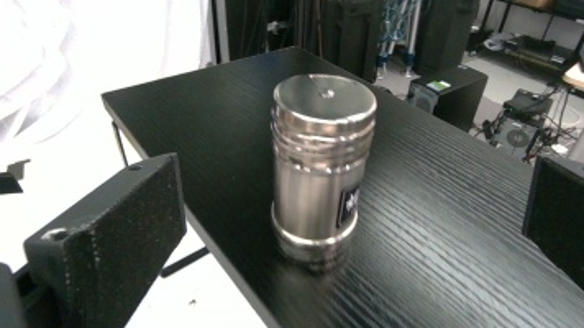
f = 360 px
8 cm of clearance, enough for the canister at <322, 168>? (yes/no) yes
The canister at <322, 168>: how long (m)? Judging from the image, the canister at <322, 168> is about 0.091 m long.
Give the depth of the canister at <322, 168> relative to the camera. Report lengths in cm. The canister at <322, 168> is at a depth of 13.5 cm.
